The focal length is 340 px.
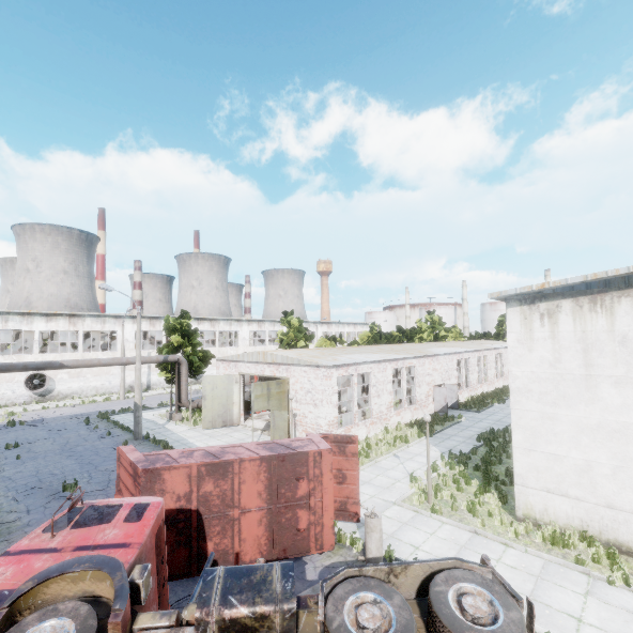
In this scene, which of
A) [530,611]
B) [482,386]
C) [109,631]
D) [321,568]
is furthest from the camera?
[482,386]

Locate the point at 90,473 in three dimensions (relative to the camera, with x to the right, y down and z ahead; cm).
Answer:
(-1146, 798, 1691)

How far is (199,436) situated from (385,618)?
20.7m

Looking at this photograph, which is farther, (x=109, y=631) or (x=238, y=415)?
(x=238, y=415)

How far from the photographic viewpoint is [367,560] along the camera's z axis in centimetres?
981

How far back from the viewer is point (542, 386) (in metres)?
11.9

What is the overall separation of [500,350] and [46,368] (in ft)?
155

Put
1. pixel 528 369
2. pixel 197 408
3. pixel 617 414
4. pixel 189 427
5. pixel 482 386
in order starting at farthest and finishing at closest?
pixel 482 386, pixel 197 408, pixel 189 427, pixel 528 369, pixel 617 414

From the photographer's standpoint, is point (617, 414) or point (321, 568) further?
point (617, 414)

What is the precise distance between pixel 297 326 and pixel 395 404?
58.4 ft

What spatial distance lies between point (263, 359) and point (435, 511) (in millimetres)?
14407

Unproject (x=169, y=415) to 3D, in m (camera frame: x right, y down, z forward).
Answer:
(-12.32, 8.36, 28.14)

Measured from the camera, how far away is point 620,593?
8789 mm

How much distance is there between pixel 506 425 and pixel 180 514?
24.0 meters

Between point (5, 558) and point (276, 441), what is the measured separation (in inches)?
280

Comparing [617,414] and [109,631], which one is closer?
[109,631]

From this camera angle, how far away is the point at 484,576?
5.49 metres

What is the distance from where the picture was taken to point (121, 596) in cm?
484

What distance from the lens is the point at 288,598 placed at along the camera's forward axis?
188 inches

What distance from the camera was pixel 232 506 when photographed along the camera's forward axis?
385 inches

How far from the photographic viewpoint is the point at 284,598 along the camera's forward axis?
15.7ft

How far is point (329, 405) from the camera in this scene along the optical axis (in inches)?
785

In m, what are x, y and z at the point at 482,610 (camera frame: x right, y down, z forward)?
(2.38, 4.23, 4.93)
